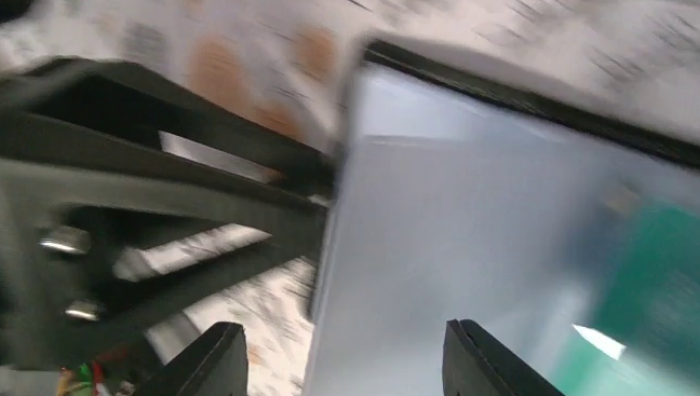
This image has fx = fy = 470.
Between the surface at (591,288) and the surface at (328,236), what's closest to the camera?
the surface at (591,288)
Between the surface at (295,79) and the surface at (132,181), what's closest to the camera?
the surface at (132,181)
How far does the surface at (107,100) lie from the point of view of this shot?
~143 millimetres
